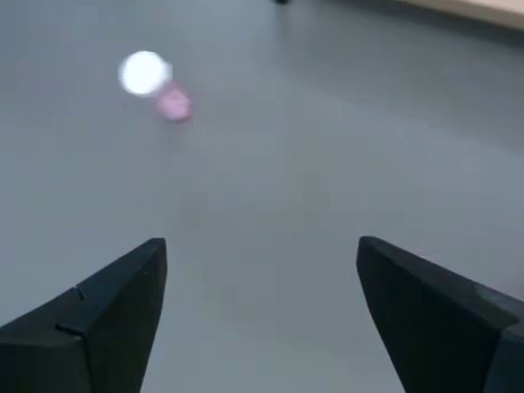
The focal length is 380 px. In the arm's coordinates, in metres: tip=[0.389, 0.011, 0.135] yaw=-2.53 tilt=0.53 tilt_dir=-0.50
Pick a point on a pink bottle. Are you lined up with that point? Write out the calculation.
Pink bottle: at (154, 82)
Spot straight below the gripper: (310, 246)
Offset right in the picture ≈ -0.086 m
Offset up in the picture ≈ 0.098 m
Picture right, in the arm's axes = (cos(yaw), sin(yaw)) = (cos(-2.53), sin(-2.53)) = (-0.819, -0.574)
Picture up, in the arm's axes = (-sin(yaw), cos(yaw)) = (0.574, -0.819)
Move = offset right × picture right + offset up × picture up = -0.086 × (-0.819, -0.574) + 0.098 × (0.574, -0.819) = (0.127, -0.031) m
Target = tip + move = (0.389, 0.011) + (0.127, -0.031) = (0.516, -0.020) m
Distance to move = √(0.127² + (-0.031)²) = 0.131 m
Lined up (within 0.02 m)? 0.131 ≥ 0.02, so no
